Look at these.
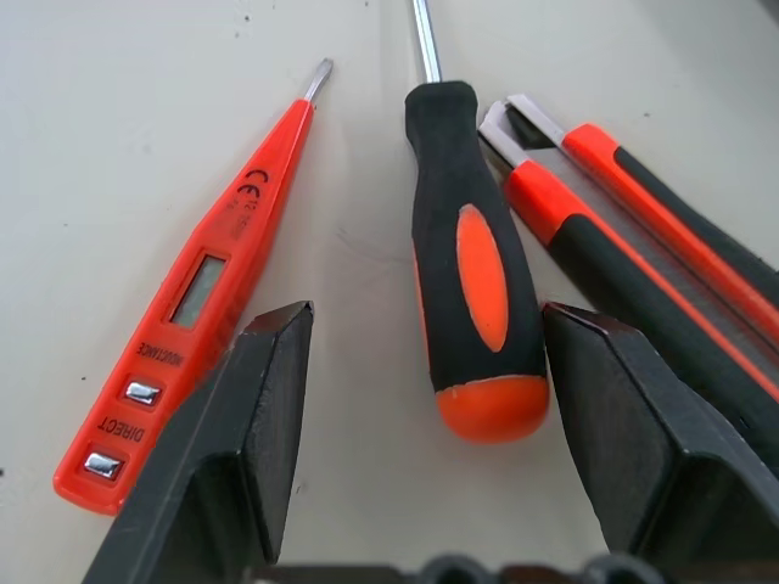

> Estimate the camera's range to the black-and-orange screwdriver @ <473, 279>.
About 9.5 cm
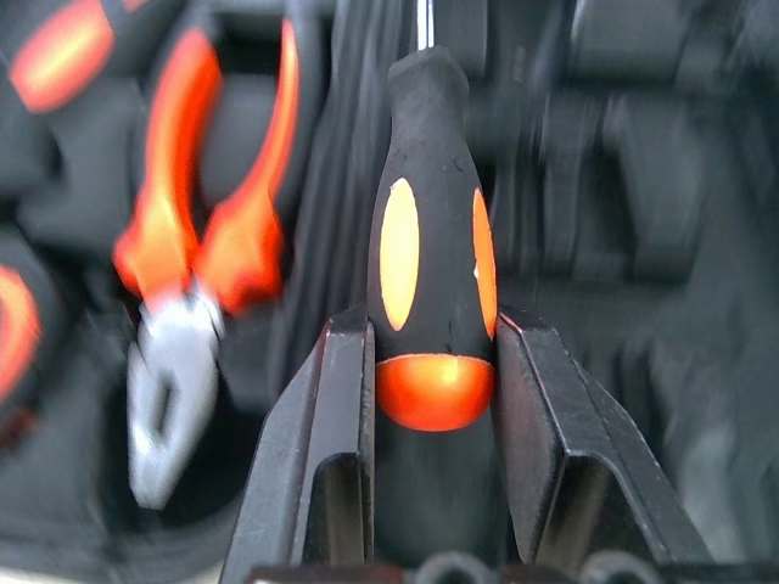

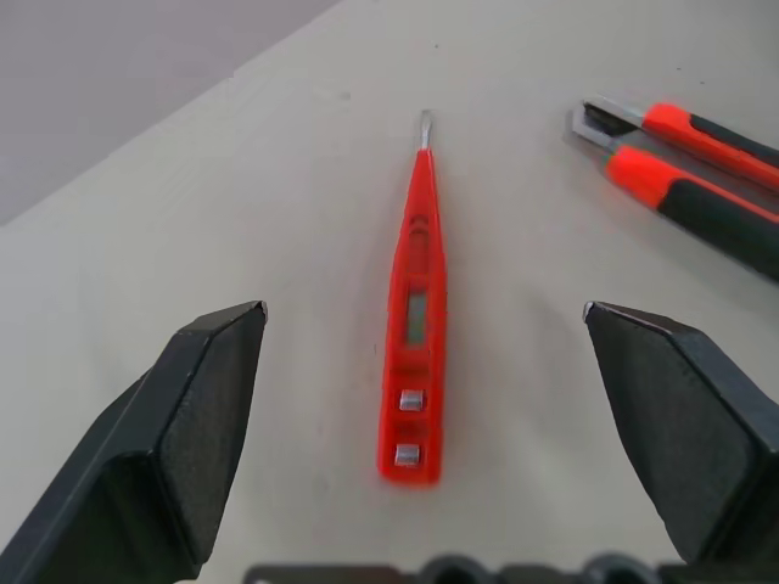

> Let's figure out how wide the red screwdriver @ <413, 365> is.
About 1.7 cm
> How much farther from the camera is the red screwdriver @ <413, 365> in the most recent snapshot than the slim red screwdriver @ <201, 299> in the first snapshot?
2.8 cm
